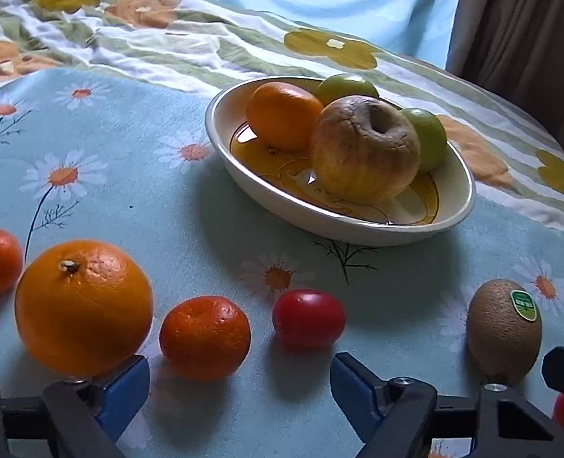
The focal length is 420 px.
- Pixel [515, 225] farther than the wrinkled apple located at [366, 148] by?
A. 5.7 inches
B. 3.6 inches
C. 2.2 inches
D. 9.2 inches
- B.
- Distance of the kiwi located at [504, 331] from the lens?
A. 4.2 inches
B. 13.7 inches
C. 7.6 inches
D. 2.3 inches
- C.
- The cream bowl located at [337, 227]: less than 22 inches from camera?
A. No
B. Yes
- B.
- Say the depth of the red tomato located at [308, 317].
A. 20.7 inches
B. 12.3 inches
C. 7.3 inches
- C.
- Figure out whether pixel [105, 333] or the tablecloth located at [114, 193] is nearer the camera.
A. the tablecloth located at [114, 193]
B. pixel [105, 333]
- B.
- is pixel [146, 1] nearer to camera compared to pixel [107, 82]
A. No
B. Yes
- A.
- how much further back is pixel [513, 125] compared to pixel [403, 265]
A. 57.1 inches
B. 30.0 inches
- B.
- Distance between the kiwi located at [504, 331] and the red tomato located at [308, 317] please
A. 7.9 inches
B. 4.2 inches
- B.
